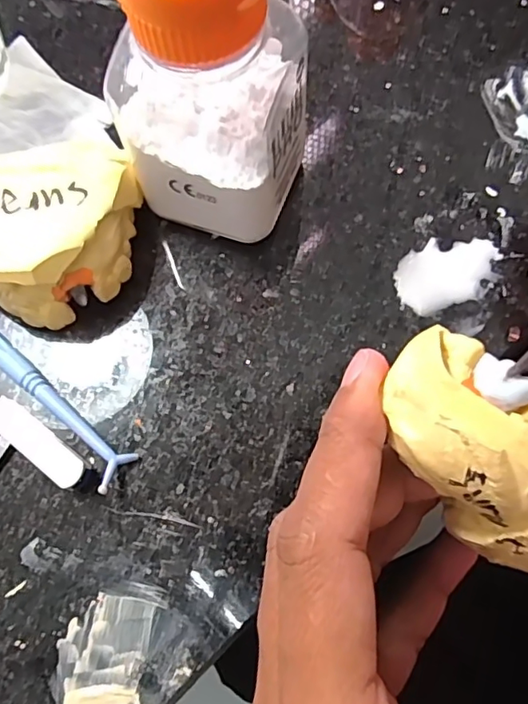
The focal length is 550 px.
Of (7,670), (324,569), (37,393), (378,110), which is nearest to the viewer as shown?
(324,569)

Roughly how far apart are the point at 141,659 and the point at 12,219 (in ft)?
0.38

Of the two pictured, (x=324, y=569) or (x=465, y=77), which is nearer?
(x=324, y=569)

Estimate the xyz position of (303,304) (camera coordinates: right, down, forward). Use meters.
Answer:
(0.011, -0.013, 0.160)

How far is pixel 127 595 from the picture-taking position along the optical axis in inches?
5.18

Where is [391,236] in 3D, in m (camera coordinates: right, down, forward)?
(0.038, -0.034, 0.166)

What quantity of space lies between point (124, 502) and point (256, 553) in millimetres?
37

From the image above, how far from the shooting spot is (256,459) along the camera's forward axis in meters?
0.14

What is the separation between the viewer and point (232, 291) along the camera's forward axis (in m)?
0.16

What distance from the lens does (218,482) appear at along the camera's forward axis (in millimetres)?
141

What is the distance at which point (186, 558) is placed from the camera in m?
0.14

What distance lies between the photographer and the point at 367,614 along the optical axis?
97 mm

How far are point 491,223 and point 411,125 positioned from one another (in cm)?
4.2

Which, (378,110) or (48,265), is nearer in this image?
(48,265)

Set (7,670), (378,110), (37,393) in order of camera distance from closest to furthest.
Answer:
(7,670) < (37,393) < (378,110)

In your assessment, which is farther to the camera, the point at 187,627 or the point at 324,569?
the point at 187,627

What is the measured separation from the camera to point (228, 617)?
0.13 meters

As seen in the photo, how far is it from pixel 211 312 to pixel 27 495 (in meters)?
0.07

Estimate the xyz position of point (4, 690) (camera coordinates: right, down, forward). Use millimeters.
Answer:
(-62, 81, 125)

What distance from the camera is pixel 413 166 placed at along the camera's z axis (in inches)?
6.91

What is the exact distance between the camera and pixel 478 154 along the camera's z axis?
0.575ft

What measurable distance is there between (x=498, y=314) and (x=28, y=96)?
16.8cm

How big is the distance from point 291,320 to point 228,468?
0.05 meters
